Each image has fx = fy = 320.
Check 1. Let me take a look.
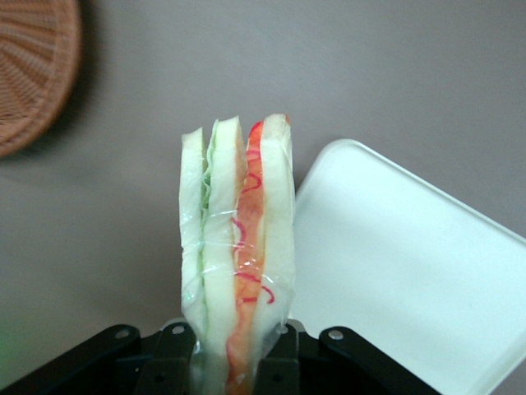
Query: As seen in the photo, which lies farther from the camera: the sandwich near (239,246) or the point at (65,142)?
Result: point at (65,142)
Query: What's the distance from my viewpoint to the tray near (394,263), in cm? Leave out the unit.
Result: 40.7
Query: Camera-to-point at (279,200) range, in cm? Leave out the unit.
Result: 12.2
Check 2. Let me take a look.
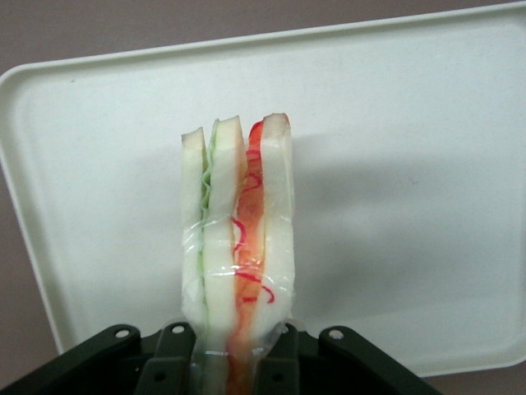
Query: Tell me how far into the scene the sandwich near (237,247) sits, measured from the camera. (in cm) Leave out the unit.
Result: 11.0
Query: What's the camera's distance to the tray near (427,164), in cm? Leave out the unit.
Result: 22.7
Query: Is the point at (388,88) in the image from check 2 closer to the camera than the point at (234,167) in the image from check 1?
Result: No
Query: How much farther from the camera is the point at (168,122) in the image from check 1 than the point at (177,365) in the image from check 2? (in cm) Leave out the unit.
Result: 28.5
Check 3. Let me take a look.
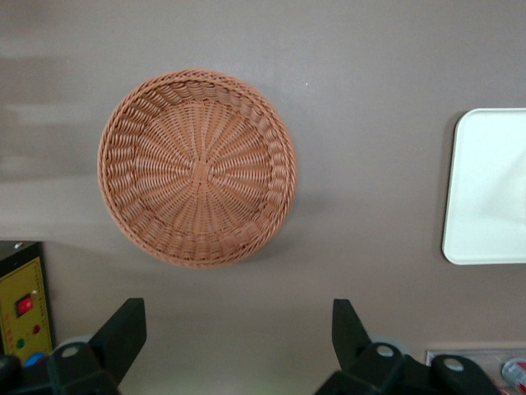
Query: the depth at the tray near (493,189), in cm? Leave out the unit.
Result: 54.2
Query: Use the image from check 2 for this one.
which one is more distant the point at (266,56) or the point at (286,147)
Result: point at (266,56)
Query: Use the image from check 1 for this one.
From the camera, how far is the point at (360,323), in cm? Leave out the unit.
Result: 43.3
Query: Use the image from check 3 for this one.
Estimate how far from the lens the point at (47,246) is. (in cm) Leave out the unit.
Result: 54.2
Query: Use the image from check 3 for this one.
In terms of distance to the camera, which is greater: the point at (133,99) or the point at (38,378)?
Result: point at (133,99)
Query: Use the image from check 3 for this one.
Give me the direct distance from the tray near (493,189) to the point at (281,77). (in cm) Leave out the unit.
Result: 40.6
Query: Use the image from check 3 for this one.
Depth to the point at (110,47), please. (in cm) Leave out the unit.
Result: 47.9
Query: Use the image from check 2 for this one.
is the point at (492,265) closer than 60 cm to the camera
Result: Yes
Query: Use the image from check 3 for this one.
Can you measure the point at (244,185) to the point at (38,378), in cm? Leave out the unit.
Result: 42.9
